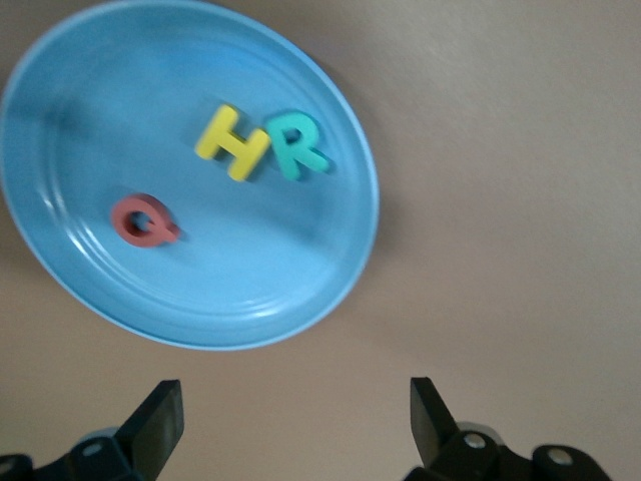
I'm checking: the surface at (494, 66) further than 0.09 m from the camera? Write 1 for yes and 0 for no. Answer: 1
What distance separates the surface at (314, 200) from the camera in metres? Answer: 0.226 m
is the camera less than 0.3 m away from the surface at (533, 229)
Write 1 for yes and 0 for no. Answer: 1
